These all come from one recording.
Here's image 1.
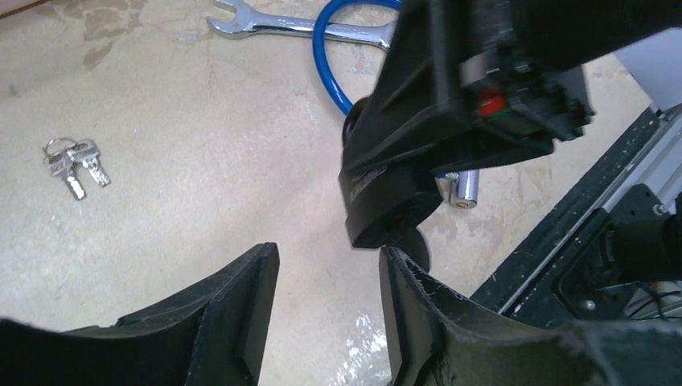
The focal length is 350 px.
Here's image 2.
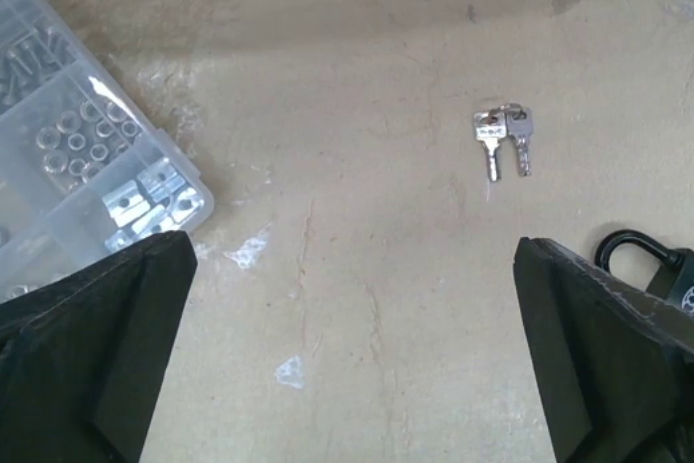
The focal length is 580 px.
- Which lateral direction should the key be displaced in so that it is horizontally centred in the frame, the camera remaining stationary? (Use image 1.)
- Right.
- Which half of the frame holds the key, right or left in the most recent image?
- Right.
